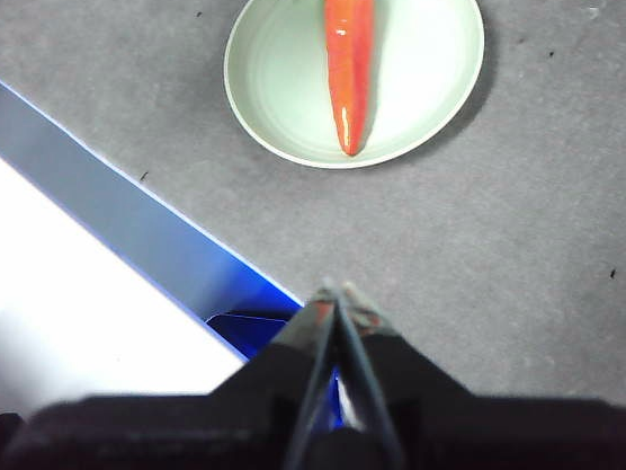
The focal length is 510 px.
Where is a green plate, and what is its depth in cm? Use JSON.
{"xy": [427, 18], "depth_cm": 40.4}
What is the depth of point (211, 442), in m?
0.052
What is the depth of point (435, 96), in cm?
37.7
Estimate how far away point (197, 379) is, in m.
0.344
